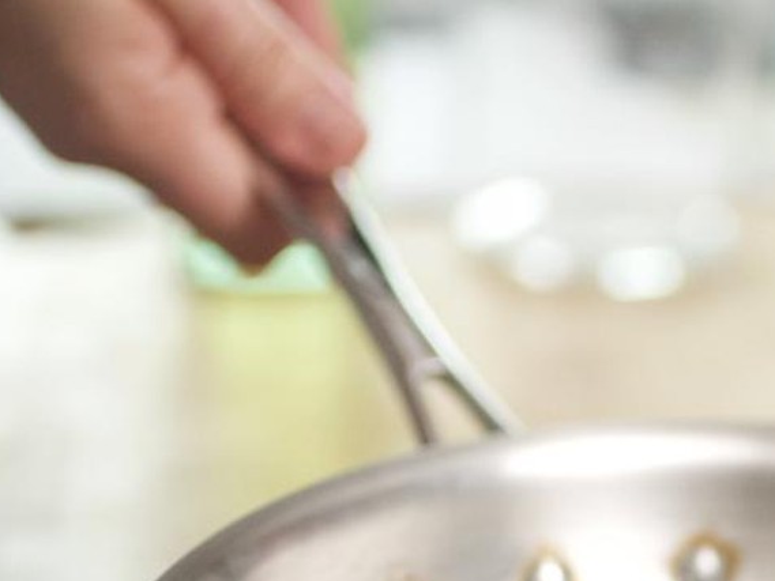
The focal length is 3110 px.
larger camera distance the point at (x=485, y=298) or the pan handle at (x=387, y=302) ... point at (x=485, y=298)
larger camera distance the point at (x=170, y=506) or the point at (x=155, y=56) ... point at (x=170, y=506)
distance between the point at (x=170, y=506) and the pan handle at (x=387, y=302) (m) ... 0.148
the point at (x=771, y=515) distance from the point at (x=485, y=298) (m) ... 0.287
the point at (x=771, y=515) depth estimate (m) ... 0.689
